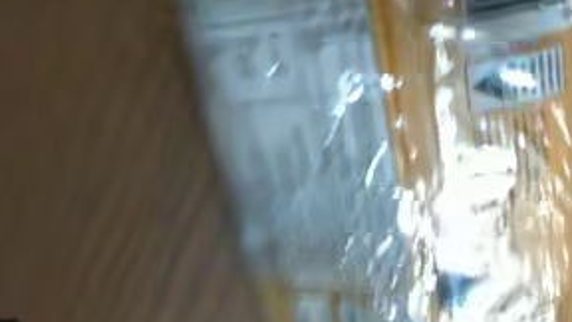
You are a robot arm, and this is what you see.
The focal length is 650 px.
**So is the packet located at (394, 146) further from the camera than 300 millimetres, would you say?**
no

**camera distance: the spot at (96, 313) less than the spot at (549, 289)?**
no

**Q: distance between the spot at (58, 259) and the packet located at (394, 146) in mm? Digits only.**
107

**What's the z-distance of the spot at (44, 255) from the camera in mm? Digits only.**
193

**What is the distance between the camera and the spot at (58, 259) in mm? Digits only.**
193

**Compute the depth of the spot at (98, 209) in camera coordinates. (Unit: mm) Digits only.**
185

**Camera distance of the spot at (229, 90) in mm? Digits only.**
139

